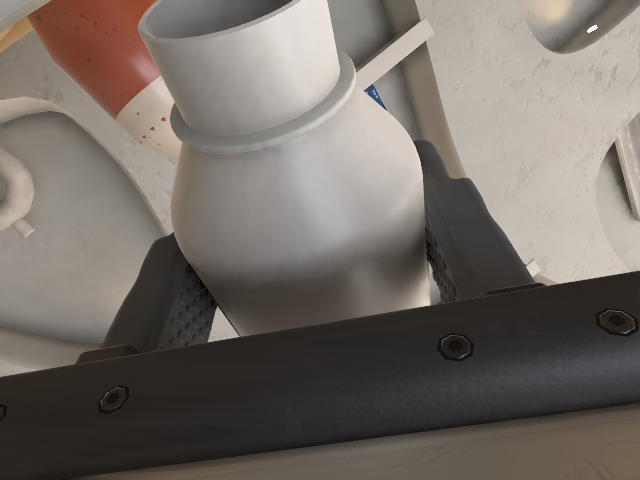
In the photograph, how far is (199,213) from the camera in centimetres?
9.0

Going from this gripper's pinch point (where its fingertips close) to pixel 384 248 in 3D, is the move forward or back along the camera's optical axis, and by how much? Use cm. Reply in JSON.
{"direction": "back", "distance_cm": 6.0}

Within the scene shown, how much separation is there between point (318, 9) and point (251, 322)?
6.9 cm

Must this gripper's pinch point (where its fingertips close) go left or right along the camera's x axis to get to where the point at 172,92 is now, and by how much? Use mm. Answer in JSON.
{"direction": "left", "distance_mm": 25}

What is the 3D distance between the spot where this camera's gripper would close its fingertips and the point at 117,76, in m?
0.188

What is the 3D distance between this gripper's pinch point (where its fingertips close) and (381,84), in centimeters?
102.3

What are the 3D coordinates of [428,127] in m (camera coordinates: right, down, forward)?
(0.270, -0.280, 1.078)

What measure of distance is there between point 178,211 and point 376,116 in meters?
0.049

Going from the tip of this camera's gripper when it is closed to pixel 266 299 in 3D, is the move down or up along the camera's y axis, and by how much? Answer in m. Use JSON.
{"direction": "down", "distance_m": 0.031}

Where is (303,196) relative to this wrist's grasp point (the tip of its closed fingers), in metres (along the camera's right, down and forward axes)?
(-0.001, 0.010, -0.069)

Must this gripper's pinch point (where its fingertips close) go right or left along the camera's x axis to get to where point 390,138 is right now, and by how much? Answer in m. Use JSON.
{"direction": "right", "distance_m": 0.018}

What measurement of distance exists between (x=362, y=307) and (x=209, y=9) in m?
0.073

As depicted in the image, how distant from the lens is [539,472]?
1.72 inches

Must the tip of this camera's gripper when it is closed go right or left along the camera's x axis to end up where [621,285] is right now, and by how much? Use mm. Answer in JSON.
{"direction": "right", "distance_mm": 45}

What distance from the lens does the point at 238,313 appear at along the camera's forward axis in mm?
104

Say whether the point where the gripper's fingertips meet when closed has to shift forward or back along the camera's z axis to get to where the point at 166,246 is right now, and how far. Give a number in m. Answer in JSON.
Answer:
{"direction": "back", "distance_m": 0.031}

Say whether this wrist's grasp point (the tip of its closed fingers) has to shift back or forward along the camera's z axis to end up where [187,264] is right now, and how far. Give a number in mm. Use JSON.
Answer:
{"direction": "back", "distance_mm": 38}

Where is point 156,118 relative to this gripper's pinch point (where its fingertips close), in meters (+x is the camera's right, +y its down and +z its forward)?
(-0.103, -0.060, 0.127)

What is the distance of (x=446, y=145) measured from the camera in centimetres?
103.8

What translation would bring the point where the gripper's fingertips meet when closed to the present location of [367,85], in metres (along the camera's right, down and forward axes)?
(0.105, -0.316, 0.784)
